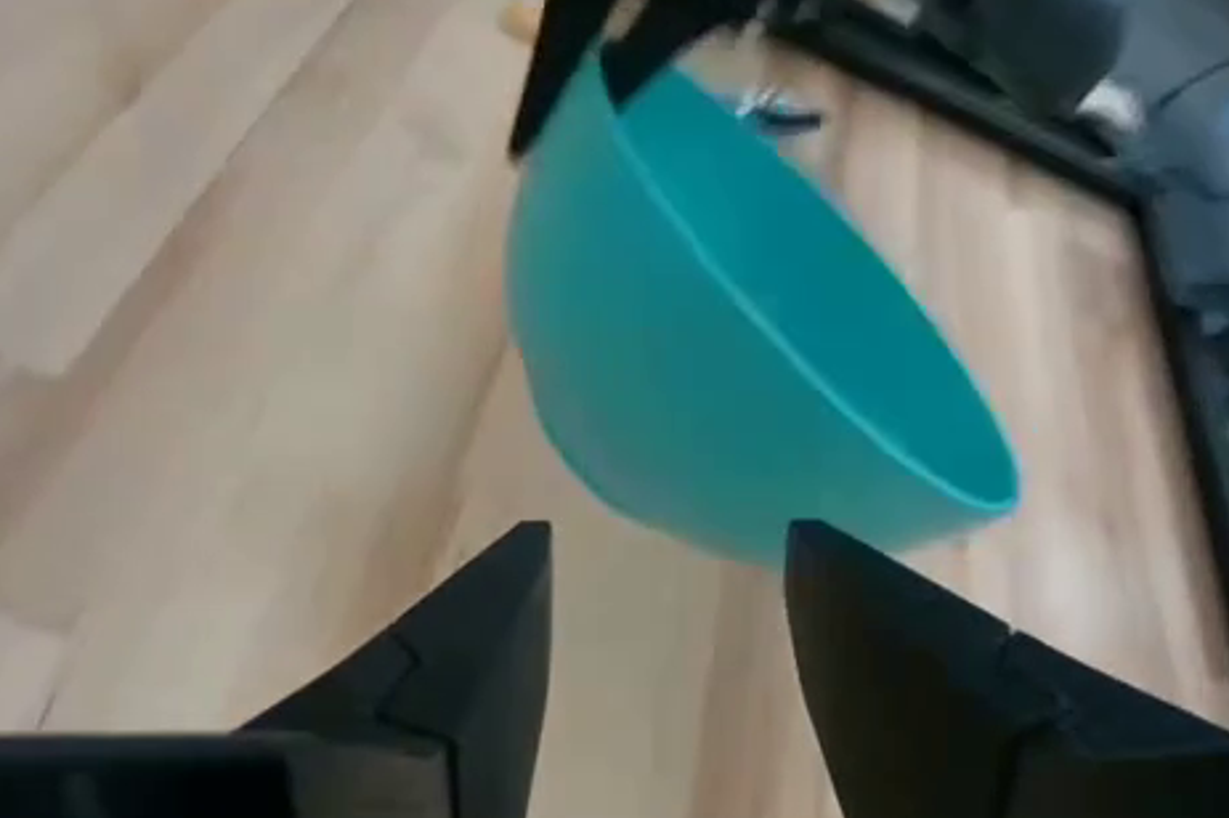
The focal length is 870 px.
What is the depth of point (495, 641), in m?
0.07
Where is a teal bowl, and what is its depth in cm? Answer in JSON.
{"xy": [757, 399], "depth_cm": 15.9}
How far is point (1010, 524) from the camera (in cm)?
42.2
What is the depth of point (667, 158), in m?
0.26
